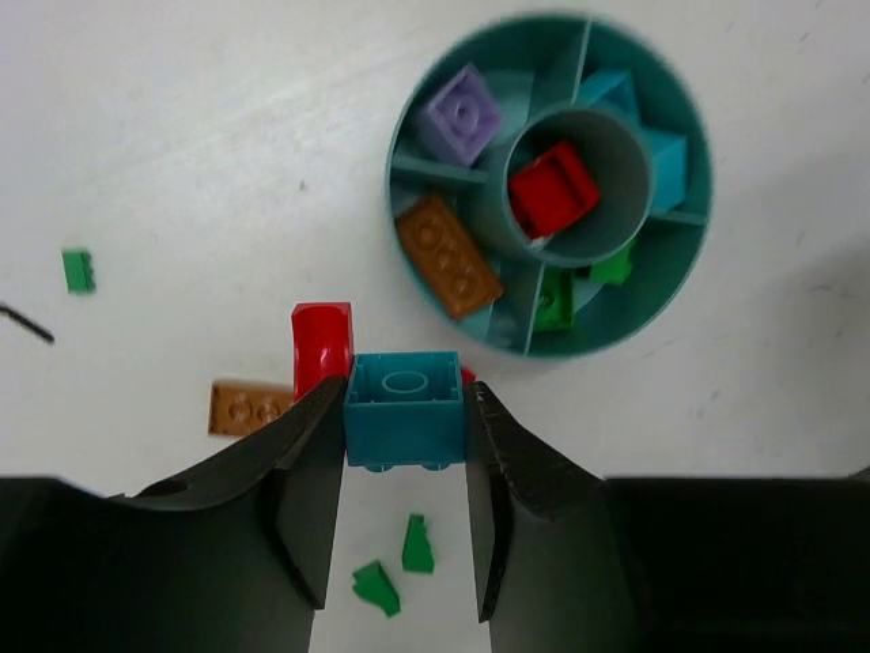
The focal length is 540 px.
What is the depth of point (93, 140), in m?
0.290
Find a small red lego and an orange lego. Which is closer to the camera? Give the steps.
Small red lego: pixel (553, 191), depth: about 24.2 cm
Orange lego: pixel (439, 245), depth: about 27.9 cm
Compare the depths: 24.2 < 27.9
Answer: small red lego
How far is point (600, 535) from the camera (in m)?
0.042
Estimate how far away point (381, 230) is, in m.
0.317
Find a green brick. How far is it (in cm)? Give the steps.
Position in the image: (76, 259)
Opposite edges: (75, 250), (82, 293)
Apparent span = sqrt((82 - 75)^2 + (293 - 250)^2) = 44 px
Physical span: about 2.4 cm
Distance = focal length * physical span / apparent span = 540 * 2.4 / 44 = 29.5 cm
